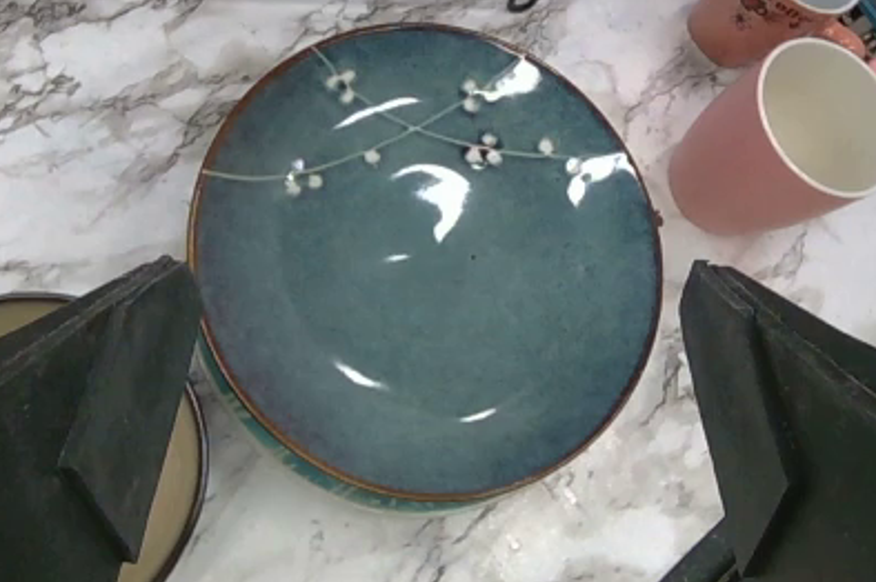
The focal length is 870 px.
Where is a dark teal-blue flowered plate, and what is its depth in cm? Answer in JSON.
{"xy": [425, 254], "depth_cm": 39.5}
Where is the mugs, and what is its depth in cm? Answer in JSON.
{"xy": [803, 132], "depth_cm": 46.8}
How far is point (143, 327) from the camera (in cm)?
12.8
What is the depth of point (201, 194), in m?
0.354
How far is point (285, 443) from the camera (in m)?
0.334
